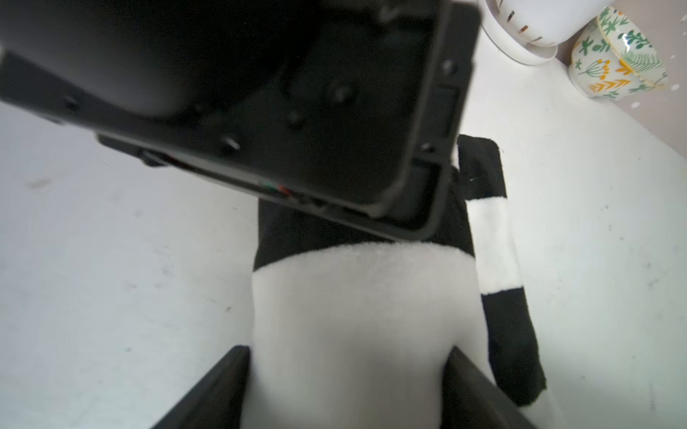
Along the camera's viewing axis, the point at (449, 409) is 83 millimeters out.
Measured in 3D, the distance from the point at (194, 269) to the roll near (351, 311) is 97 millimeters.
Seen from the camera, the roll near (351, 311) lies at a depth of 78 millimeters.
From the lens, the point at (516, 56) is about 309 millimeters away.
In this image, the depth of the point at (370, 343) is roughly 76 millimeters.
